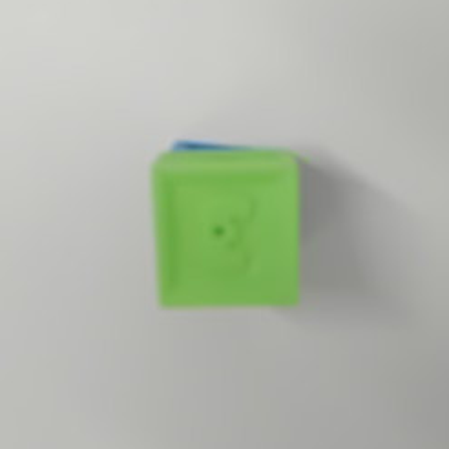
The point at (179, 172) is four inches above the table.
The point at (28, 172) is zero inches above the table.
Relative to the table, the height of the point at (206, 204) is four inches.
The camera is eighteen inches above the table.
